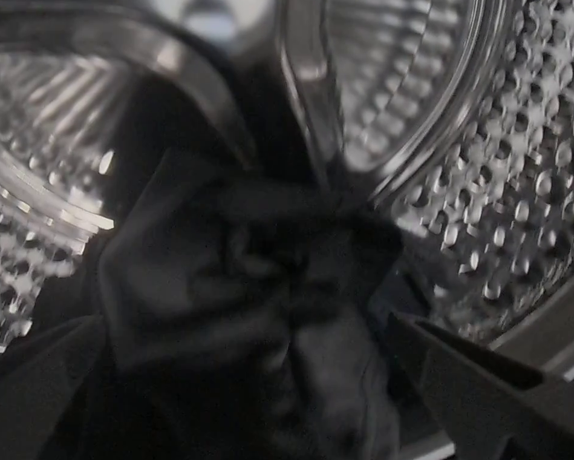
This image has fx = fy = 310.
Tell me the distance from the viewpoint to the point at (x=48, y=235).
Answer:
About 23 cm.
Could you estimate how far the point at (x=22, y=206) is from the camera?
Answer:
The depth is 21 cm.
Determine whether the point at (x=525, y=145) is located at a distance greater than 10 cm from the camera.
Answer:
yes
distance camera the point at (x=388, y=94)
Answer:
About 26 cm.
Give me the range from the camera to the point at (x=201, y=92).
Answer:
The point at (x=201, y=92) sits about 19 cm away.
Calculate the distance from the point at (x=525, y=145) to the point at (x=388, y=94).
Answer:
Best guess: 12 cm.
